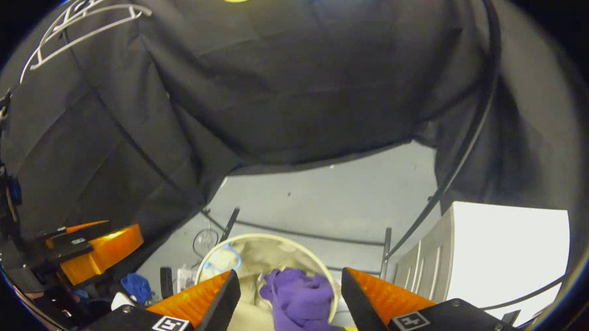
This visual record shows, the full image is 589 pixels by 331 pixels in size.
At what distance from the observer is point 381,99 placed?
2.620 ft

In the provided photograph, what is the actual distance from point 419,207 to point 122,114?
49.25 inches

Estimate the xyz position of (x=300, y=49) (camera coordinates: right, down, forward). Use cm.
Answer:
(2.4, -48.9, 67.9)

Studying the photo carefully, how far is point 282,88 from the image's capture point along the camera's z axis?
30.94 inches

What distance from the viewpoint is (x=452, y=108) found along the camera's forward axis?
0.718 metres

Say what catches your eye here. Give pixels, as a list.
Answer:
- clothes (300, 308)
- hamper (215, 259)

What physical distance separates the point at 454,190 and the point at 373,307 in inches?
38.88

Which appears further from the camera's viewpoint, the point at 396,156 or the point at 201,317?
the point at 396,156

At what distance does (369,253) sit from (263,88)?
2.640 ft

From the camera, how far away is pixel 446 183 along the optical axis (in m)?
0.310

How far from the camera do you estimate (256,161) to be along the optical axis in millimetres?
1036

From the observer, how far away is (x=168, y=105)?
0.781 m

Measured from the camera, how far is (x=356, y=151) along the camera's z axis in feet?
3.159

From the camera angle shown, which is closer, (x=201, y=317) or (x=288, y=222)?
(x=201, y=317)

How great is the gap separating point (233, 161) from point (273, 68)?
0.543m

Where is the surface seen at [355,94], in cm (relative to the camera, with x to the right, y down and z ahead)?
(24.5, -32.7, 78.8)

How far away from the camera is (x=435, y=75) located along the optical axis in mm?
693

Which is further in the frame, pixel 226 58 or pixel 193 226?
pixel 193 226
